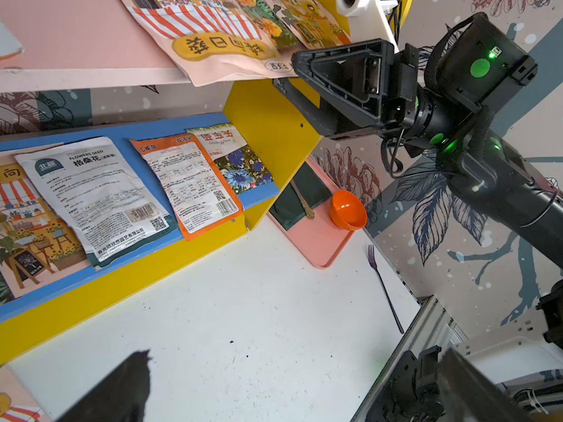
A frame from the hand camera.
1. Does moving the white packet at (81, 175) to the image centre require increasing its x-coordinate? Answer in JSON.
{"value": "yes"}
2. Is a right pan the correct fix for the white packet at (81, 175) being off-centre? Answer in JSON.
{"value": "no"}
